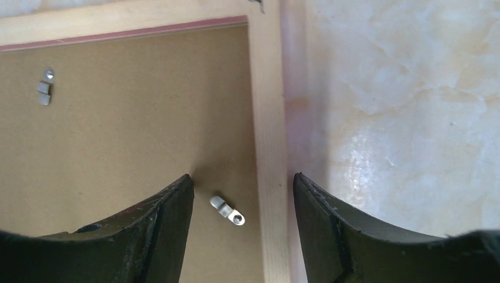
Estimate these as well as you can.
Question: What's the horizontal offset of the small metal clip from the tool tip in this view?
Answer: Left by 0.4 inches.

